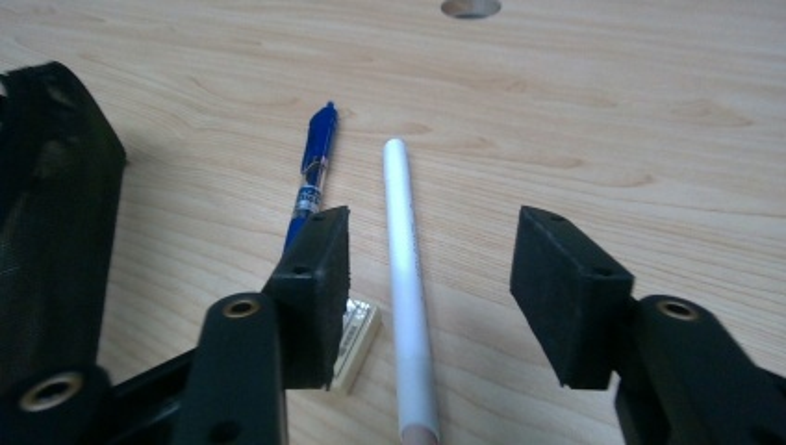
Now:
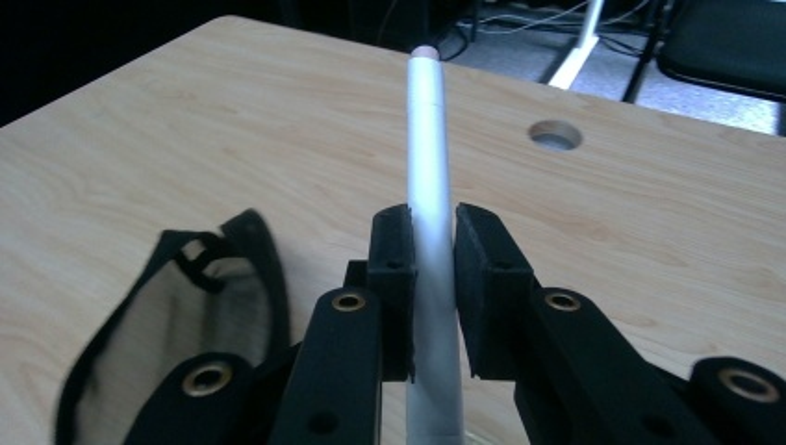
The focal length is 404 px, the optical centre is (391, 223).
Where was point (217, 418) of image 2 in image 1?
on the gripper
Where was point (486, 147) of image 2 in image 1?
[392, 24]
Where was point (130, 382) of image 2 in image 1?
out of view
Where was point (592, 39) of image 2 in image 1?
out of view
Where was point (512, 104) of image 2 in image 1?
out of view
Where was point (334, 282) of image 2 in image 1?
[195, 165]
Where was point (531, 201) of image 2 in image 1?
[439, 65]
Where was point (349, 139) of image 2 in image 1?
[233, 32]
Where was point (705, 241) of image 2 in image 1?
[638, 82]
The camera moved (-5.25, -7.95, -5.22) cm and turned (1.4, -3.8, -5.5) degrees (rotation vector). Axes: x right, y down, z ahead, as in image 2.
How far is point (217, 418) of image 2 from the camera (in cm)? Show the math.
Same point in image 1: it moves with the camera, so can't triangulate
Depth by eye ≈ 5.2 cm
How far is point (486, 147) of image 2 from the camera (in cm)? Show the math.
Same point in image 1: (392, 24)
Lens distortion: small
Without the rotation = (392, 24) rotated by (-1.4, 3.8, 5.5) degrees = (437, 38)
Shift in y = 38 - 147 = -109 px
Pixels from centre = 38 - 223 = -185 px
Depth = (focal length * move down - pixels from centre * move ahead) / shift = (404 * (-7.95) - (-185) * (-5.22)) / (-109) = (-3211.8 - 965.7) / (-109) = -4177.5 / (-109) = 38.3 cm
